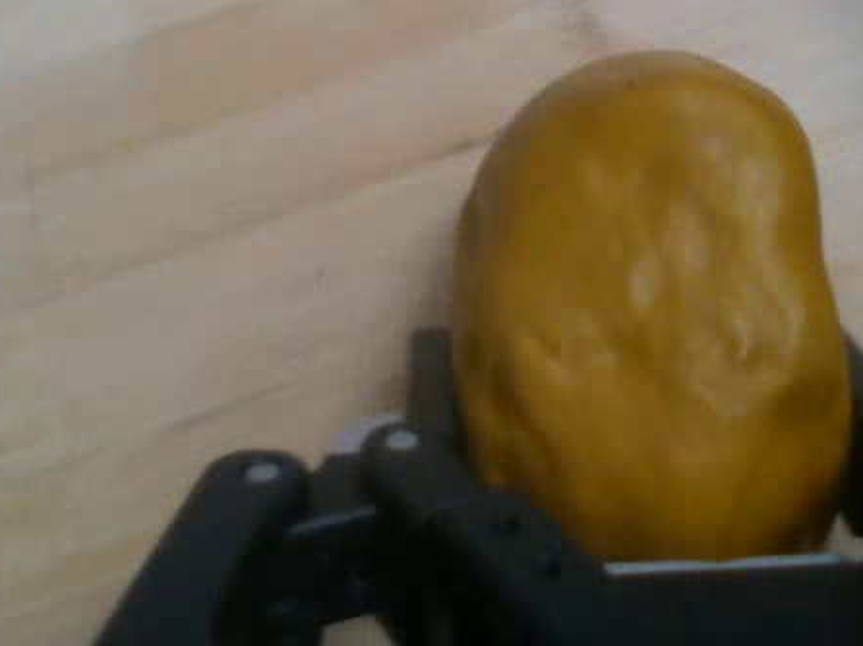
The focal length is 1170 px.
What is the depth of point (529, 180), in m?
0.157
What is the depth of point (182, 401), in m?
0.214
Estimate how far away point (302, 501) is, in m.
0.130
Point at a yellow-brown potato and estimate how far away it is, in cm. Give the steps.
Position in the image: (649, 349)
Edge pixels: (457, 330), (830, 290)
Size in the image = √((830 − 457)² + (330 − 290)²) = 375 px
True size ≈ 4.8 cm
Depth = focal length × true size / size in the image = 1170 × 4.8 / 375 = 15.0 cm
